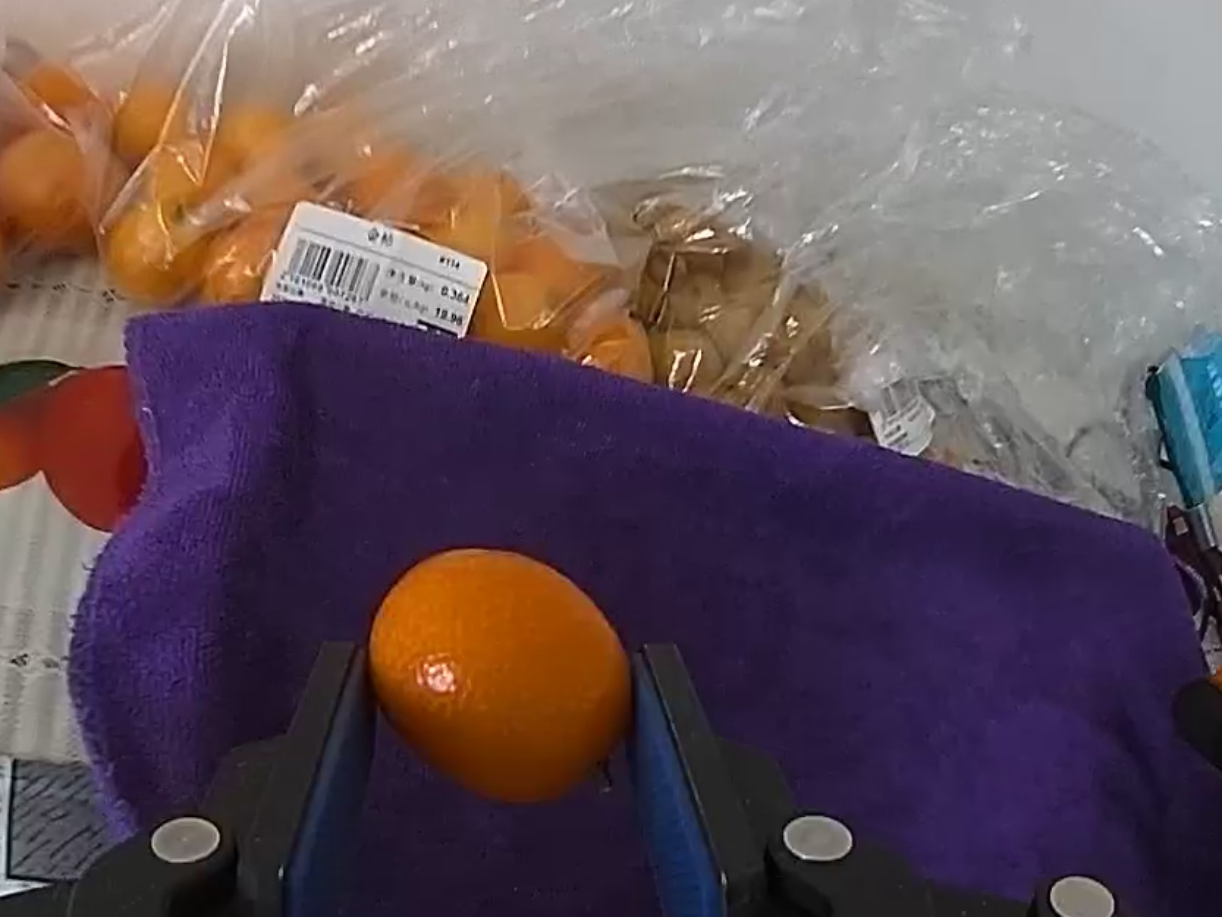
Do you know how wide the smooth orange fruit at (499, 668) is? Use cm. ~3.5 centimetres
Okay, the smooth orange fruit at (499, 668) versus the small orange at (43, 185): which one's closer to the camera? The smooth orange fruit
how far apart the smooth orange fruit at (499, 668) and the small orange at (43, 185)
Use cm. ~20.8 centimetres
